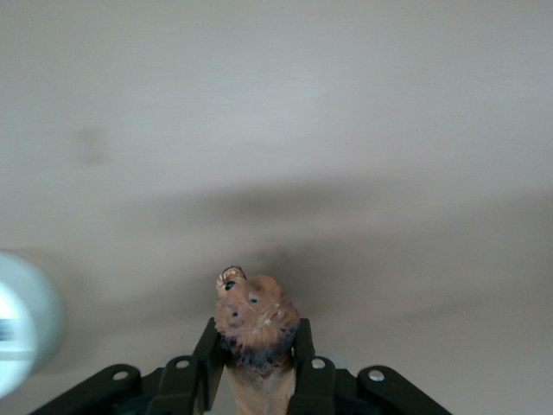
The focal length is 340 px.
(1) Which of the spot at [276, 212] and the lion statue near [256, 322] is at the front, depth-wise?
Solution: lion statue near [256, 322]
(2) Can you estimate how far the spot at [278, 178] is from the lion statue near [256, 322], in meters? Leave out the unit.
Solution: 0.167
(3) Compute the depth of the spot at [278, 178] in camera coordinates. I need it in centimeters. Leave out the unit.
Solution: 27.8
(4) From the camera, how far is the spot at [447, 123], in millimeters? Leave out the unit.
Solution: 277
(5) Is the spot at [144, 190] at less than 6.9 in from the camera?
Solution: Nope
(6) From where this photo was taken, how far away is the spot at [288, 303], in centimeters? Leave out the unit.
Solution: 13.8
